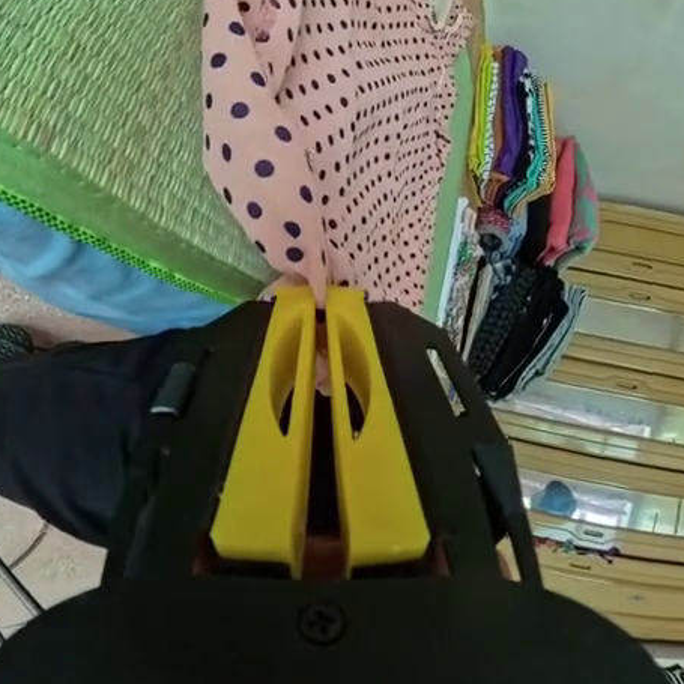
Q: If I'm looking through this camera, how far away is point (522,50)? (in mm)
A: 1112 mm
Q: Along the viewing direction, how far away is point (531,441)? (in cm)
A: 190.4 cm
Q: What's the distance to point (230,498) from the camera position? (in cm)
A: 7.1 cm
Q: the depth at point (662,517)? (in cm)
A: 158.6 cm
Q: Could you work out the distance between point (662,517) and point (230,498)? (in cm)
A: 231.0 cm
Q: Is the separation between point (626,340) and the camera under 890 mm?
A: No
